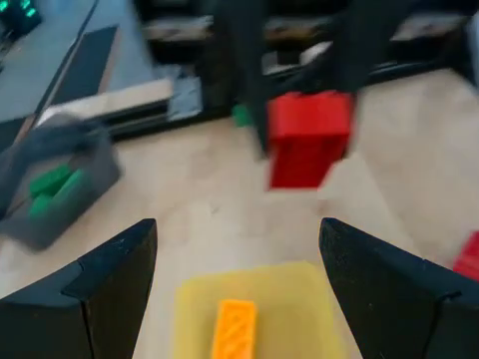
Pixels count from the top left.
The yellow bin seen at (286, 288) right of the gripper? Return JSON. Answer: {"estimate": true}
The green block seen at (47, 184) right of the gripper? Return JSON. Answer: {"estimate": false}
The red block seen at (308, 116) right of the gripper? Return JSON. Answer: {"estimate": true}
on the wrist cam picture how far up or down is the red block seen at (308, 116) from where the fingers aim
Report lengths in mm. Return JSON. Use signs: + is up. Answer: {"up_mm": 35}
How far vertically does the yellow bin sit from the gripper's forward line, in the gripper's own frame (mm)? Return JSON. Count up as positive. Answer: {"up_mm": -134}
